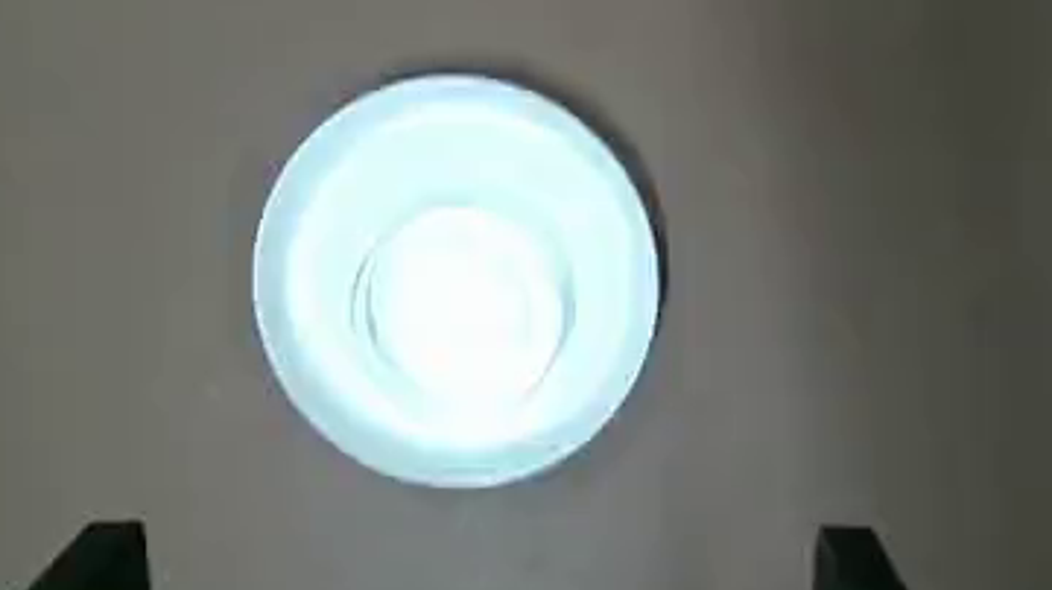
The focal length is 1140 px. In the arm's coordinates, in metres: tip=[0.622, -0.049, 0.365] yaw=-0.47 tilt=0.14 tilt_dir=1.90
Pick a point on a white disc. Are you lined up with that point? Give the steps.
White disc: at (457, 264)
Going straight down, the gripper lands at: (621, 265)
Gap right in the picture ≈ -0.076 m
Gap up in the picture ≈ 0.000 m
Picture right, in the arm's axes = (cos(yaw), sin(yaw)) = (cos(-0.47), sin(-0.47)) = (0.892, -0.453)
Picture up, in the arm's axes = (-sin(yaw), cos(yaw)) = (0.453, 0.892)
Move = gap right · picture right + gap up · picture up = -0.076 · (0.892, -0.453) + 0.000 · (0.453, 0.892) = (-0.068, 0.034) m
New position = tip + move = (0.622, -0.049) + (-0.068, 0.034) = (0.554, -0.015) m
Length of the move = √((-0.068)² + 0.034²) = 0.076 m
Lined up (within 0.02 m)? 0.076 ≥ 0.02, so no
